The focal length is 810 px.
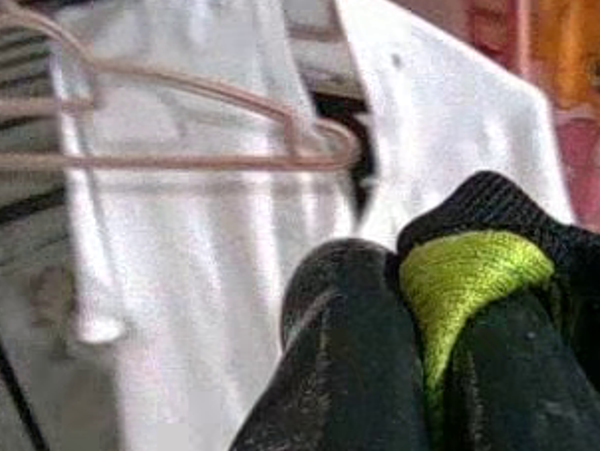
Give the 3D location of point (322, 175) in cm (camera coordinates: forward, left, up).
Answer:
(61.7, -1.8, 3.8)

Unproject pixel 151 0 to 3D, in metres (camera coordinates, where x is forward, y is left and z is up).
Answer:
(0.599, 0.108, 0.164)

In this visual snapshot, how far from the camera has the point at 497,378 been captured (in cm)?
6.5

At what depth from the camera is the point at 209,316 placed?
71.1 cm

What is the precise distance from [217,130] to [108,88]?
92mm

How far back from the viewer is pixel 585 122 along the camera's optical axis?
653mm

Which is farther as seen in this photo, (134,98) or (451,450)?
(134,98)

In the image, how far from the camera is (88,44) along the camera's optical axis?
2.062 ft

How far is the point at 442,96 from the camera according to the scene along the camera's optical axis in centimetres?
56.1

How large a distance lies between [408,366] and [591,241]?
0.03 m

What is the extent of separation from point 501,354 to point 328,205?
0.55 m

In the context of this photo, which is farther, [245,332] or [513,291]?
[245,332]

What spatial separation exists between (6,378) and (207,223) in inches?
19.19

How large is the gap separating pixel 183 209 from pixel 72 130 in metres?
0.11

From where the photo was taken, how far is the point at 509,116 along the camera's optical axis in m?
0.56

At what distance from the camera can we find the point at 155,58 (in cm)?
61.7

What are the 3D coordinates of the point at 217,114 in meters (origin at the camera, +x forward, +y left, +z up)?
(0.624, 0.062, 0.085)

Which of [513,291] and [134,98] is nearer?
[513,291]

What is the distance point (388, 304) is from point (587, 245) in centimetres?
2.7

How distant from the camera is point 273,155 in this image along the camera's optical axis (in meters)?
0.62

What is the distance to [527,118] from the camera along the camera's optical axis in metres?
0.56
